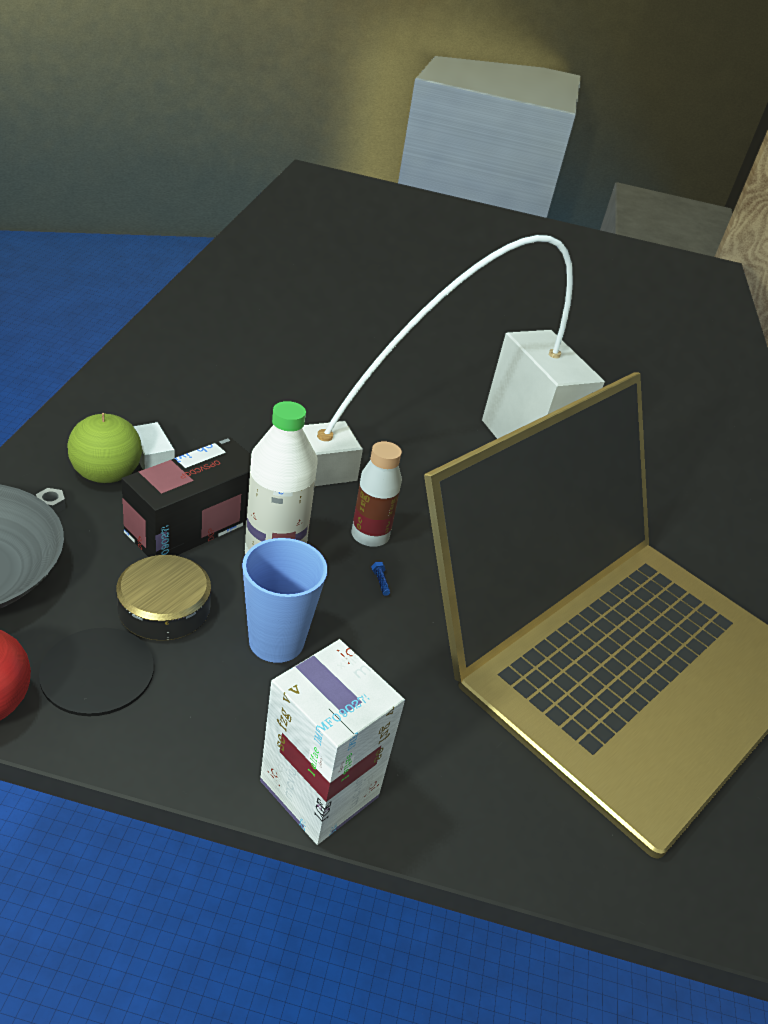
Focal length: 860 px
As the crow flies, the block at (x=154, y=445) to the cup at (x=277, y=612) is 12.8 inches.
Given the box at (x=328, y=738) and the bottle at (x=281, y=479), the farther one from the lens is the bottle.
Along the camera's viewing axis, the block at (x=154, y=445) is 37.8 inches out.
